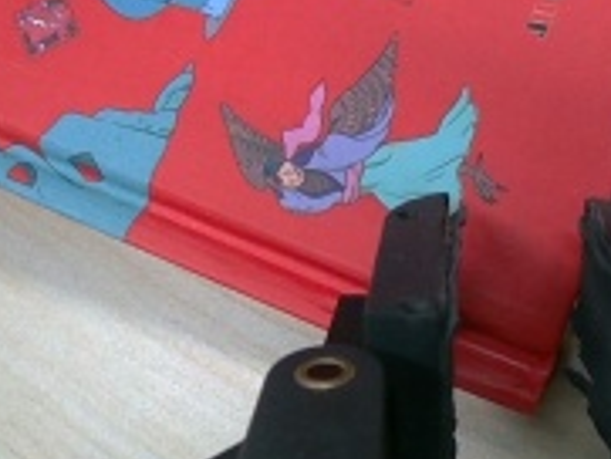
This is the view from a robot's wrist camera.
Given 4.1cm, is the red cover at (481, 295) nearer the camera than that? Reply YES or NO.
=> NO
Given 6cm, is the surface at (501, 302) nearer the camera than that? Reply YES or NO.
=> NO
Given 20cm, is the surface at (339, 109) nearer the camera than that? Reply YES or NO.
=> YES
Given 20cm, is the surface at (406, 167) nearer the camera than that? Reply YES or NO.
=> YES
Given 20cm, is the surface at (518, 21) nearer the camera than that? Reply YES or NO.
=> YES
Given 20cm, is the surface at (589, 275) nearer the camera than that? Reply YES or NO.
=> YES
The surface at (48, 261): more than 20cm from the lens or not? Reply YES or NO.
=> NO
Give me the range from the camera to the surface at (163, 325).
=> around 14.3cm
